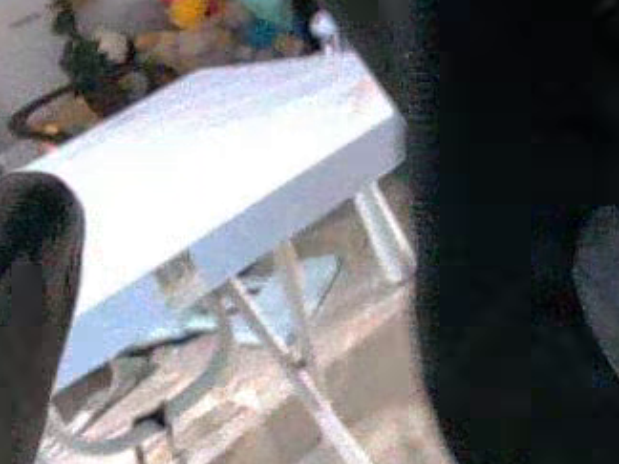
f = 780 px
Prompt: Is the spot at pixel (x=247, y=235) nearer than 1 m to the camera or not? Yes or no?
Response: yes

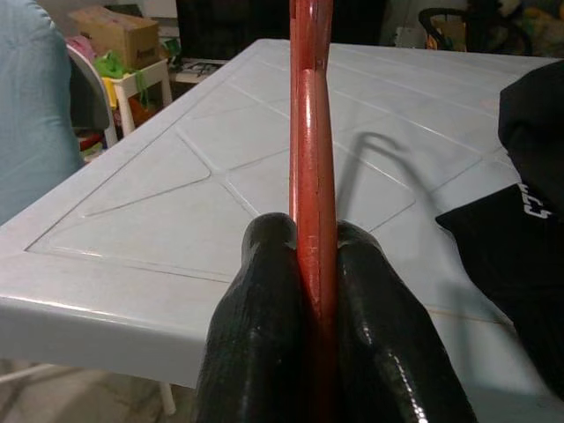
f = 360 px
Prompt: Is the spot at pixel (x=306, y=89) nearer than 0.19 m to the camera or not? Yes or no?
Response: yes

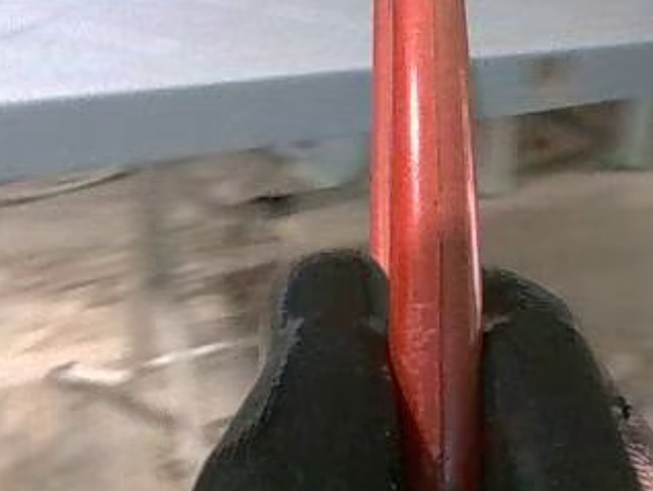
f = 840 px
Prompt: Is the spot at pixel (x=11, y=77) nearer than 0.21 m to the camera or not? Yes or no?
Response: no

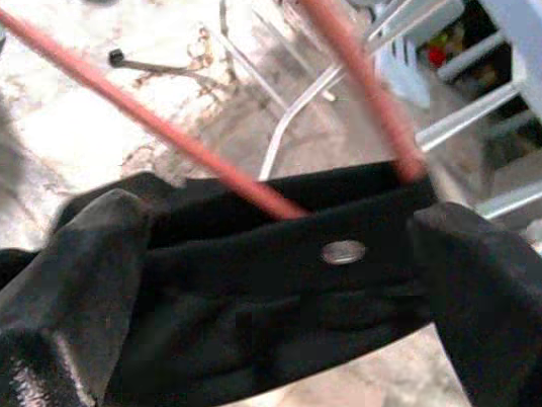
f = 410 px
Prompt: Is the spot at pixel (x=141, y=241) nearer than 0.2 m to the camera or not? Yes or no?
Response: yes

